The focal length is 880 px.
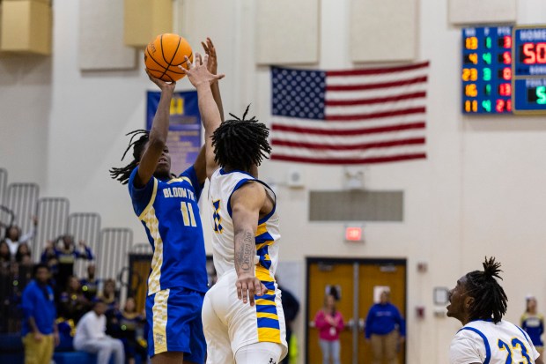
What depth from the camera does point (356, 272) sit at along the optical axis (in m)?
17.0

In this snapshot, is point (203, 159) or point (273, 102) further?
point (273, 102)

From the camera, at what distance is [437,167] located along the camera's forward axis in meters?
16.5

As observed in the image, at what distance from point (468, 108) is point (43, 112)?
28.8 ft

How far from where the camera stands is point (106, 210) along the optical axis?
17953mm

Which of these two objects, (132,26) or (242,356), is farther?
(132,26)

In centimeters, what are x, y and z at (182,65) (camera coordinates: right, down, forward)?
(-59, -77, 580)

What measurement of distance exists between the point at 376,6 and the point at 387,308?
5699 millimetres

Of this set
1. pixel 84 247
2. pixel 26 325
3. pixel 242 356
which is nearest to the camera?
pixel 242 356

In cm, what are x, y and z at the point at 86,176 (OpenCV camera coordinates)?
(-385, -11, 1822)

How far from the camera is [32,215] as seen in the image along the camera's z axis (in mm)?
18109

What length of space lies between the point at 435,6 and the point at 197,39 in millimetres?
4632

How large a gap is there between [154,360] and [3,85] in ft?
48.7

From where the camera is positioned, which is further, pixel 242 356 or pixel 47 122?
pixel 47 122

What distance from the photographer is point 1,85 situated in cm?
1888

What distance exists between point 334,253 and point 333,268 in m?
0.31

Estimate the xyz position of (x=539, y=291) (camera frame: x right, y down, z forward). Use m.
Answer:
(4.82, 1.98, 15.94)

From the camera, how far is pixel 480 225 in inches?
640

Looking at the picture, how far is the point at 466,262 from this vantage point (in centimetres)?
1630

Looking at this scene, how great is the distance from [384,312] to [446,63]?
4.77 m

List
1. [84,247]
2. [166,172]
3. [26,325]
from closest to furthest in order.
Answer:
[166,172], [26,325], [84,247]

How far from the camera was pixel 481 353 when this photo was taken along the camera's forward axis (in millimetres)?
4488

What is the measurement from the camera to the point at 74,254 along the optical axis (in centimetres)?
1593
